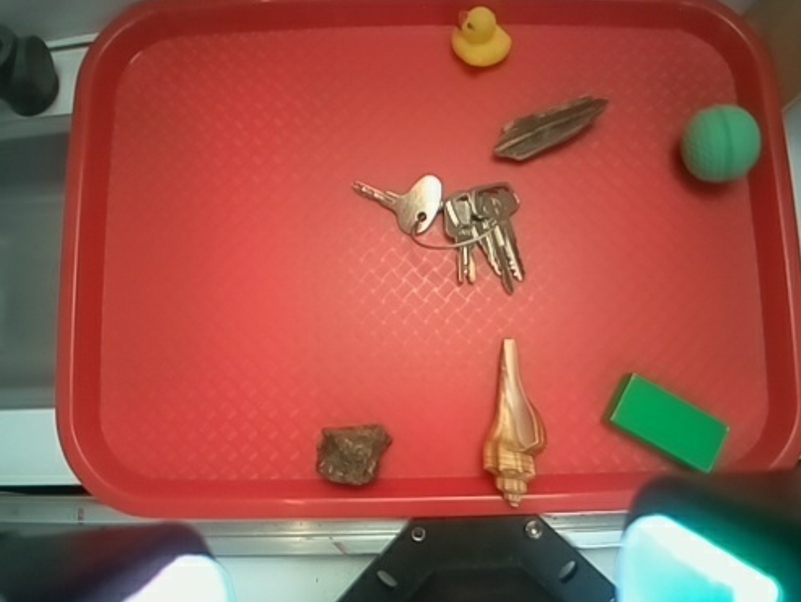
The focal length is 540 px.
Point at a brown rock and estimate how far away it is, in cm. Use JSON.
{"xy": [355, 453], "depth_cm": 26.3}
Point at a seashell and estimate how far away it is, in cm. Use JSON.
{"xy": [509, 422], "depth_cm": 27.7}
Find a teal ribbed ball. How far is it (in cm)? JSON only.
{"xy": [720, 143], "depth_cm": 28.5}
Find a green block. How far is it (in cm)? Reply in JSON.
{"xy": [668, 419], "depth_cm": 28.1}
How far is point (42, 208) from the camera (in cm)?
30.1
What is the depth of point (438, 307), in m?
0.298
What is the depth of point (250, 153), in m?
0.304
